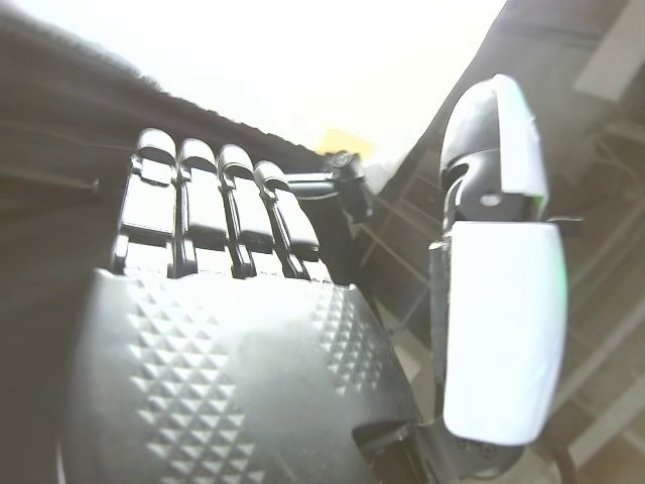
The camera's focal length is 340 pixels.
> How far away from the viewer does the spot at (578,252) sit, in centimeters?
191.1 centimeters
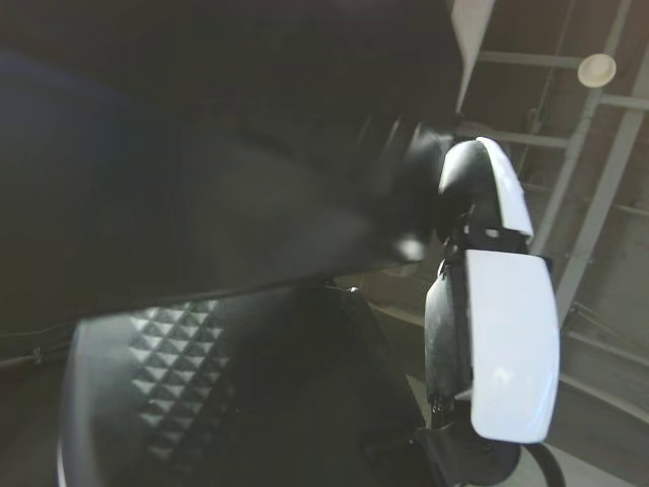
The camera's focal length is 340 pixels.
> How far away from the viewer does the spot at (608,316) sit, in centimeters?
205.9 centimeters
